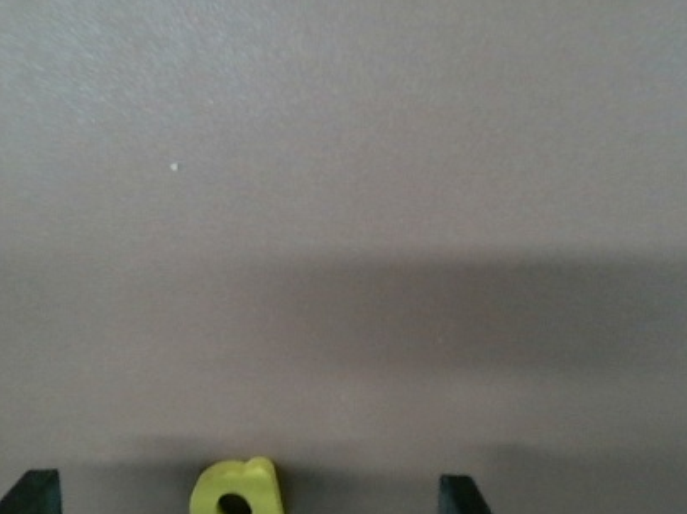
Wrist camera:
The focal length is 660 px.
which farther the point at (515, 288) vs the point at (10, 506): the point at (515, 288)
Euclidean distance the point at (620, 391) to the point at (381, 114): 10 cm
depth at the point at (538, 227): 18 cm
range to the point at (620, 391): 18 cm
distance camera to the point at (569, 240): 18 cm
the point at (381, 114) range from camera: 17 cm
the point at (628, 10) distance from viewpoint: 17 cm
